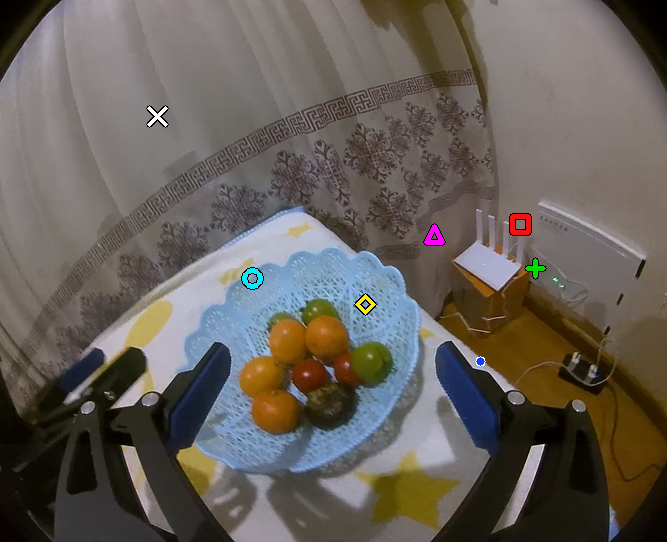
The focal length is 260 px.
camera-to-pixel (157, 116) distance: 36.8 cm
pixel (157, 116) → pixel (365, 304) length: 54.6 cm
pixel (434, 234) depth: 80.9 cm
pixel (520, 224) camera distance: 70.7 cm
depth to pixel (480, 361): 17.3 cm
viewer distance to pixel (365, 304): 23.5 cm
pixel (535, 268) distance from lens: 70.2 cm
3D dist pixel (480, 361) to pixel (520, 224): 79.8 cm
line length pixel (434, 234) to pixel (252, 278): 70.3 cm
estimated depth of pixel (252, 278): 27.5 cm
